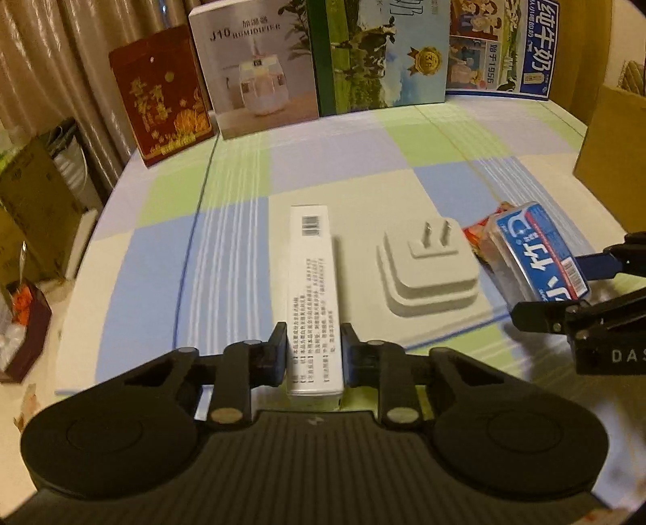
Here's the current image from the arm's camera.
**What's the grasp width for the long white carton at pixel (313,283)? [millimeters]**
24

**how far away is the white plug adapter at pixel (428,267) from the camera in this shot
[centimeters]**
17.1

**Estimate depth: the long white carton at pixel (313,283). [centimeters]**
14.7

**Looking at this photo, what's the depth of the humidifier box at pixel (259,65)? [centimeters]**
30.0

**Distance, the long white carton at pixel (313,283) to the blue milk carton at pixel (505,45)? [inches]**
20.5

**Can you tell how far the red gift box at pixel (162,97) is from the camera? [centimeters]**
30.0

